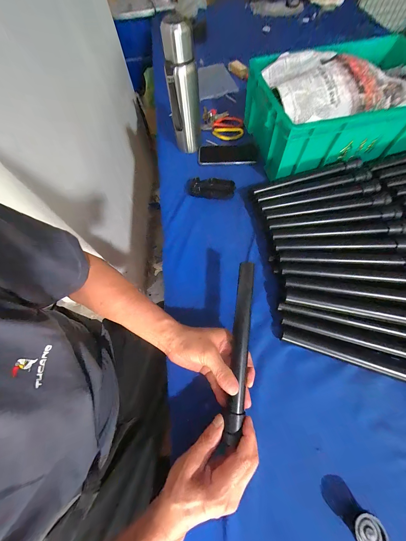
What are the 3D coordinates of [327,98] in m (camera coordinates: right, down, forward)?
(0.265, -0.365, 0.426)

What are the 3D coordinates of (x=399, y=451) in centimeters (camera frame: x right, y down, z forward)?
(27.9, 25.7, 28.5)

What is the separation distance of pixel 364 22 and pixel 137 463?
209.3 cm

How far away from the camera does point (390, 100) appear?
0.441 meters

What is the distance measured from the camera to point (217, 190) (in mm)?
497

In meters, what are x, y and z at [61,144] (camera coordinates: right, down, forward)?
(-0.248, -0.222, 0.353)

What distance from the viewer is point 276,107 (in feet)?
1.448

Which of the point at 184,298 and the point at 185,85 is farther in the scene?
the point at 185,85

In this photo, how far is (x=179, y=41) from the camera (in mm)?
426

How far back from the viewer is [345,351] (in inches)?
13.00

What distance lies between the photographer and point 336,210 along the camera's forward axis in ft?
1.382

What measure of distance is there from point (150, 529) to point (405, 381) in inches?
15.88

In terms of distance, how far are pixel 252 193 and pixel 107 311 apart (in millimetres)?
396

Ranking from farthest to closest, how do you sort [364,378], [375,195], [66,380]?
[375,195] > [364,378] > [66,380]

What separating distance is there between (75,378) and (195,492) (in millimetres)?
193

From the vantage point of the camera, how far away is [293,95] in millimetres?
423

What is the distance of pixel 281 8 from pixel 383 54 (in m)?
0.897

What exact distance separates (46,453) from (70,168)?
1.585ft

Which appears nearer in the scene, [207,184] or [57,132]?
[57,132]

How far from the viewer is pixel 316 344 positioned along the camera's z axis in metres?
0.341

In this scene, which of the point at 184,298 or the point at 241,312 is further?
the point at 184,298

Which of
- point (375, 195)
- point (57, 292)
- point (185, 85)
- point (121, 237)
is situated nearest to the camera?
point (57, 292)

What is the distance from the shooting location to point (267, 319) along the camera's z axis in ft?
1.221
